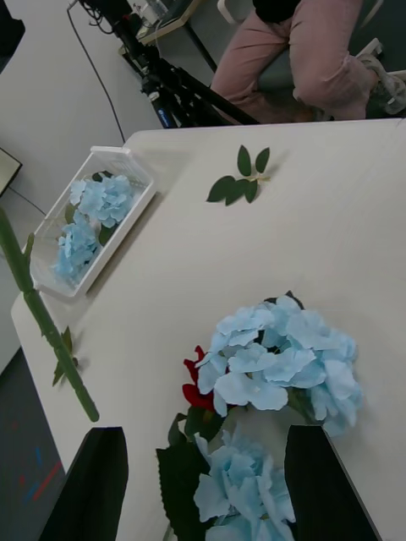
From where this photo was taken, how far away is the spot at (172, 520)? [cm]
about 26.5 cm
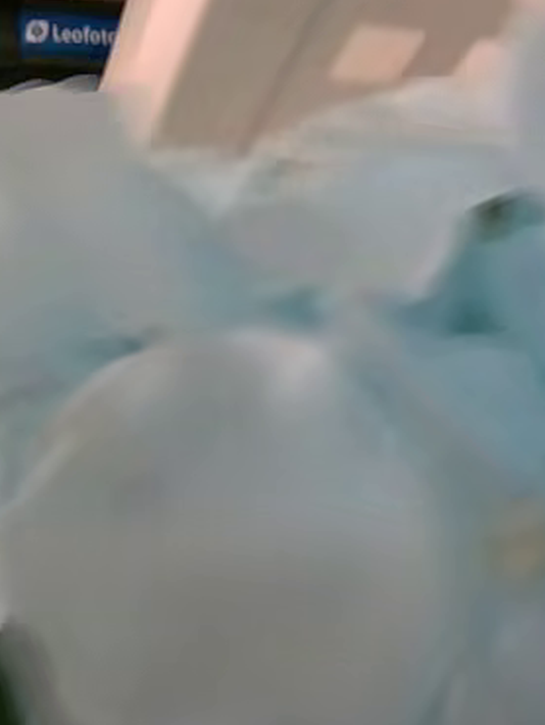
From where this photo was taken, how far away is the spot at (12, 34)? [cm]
about 44.2 cm
